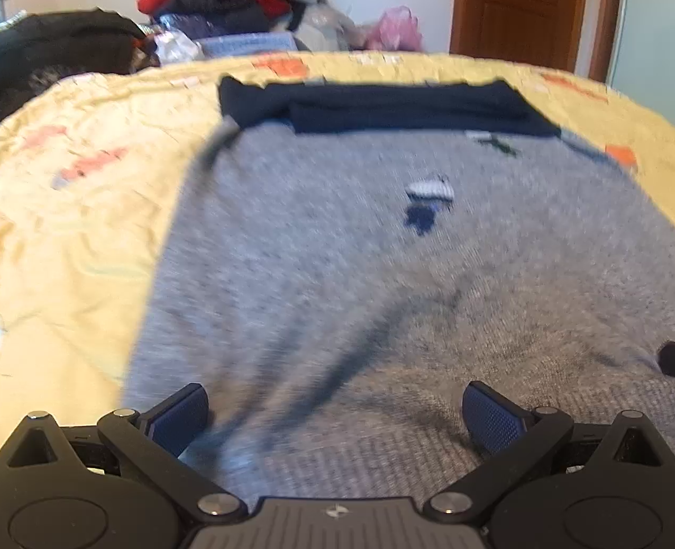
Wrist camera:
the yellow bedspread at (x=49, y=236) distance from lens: 24 cm
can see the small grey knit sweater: Yes
